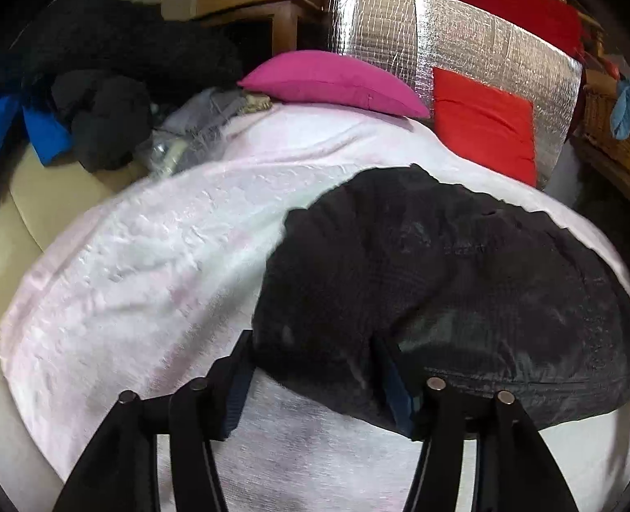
Between the folded black quilted garment near (437,284) and the cushion near (486,119), the one that lies farther from the camera is the cushion.
Looking through the camera, the pale pink fleece blanket near (149,251) is about 25.0 cm away.
Judging by eye, the pillow near (334,82) is 41.7 cm from the camera.
From the viewpoint of this photo, the spot at (190,212) is 30.4 cm away.
The spot at (280,276) appears at a camera distance of 13.6 cm.
The spot at (371,124) has a depth from the camera of 45.4 cm.
The image puts the spot at (259,409) at a depth of 13.8 cm.
